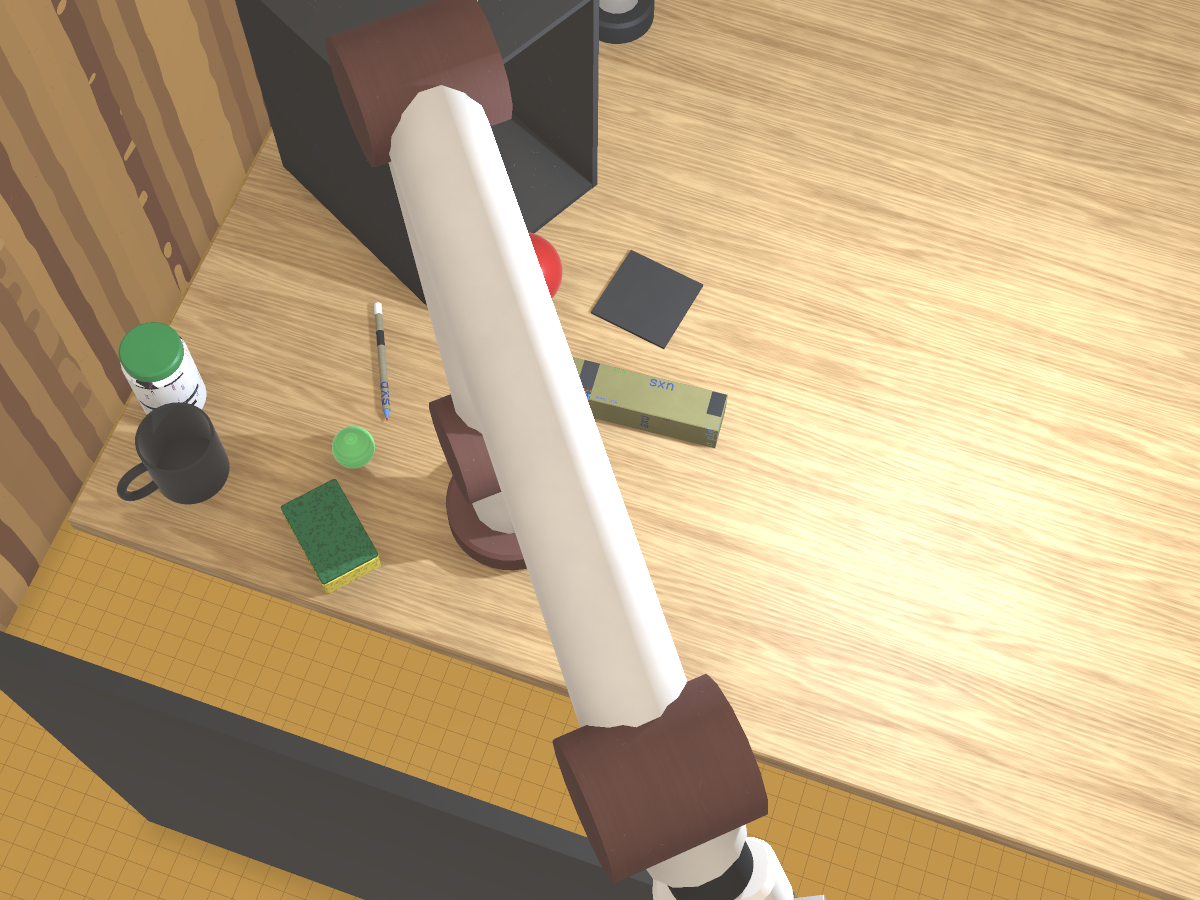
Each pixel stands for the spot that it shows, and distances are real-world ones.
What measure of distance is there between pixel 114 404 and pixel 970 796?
1.452 metres

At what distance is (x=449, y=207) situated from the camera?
44.24 inches

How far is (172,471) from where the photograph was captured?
62.45 inches

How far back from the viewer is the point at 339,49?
1.143m

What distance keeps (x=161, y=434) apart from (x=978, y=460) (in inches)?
32.86

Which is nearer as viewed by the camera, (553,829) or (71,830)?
(553,829)

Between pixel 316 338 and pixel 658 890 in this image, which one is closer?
pixel 658 890

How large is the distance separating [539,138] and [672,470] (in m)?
0.431

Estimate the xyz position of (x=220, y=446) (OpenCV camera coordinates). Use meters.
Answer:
(-0.380, -0.004, 1.633)

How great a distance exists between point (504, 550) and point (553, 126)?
0.495m

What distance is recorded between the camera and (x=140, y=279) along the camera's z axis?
7.837 feet

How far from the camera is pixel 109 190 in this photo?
221.2cm

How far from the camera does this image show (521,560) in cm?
160.3

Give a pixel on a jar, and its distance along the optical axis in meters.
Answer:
(160,367), 1.597 meters

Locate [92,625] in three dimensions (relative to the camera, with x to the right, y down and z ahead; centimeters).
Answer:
(-72.1, 24.9, 232.1)

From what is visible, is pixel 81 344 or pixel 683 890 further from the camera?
pixel 81 344

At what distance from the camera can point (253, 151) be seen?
264.6cm

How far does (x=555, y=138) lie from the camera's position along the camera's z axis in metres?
1.810

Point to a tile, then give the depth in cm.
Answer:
(647, 299), 175.7 cm
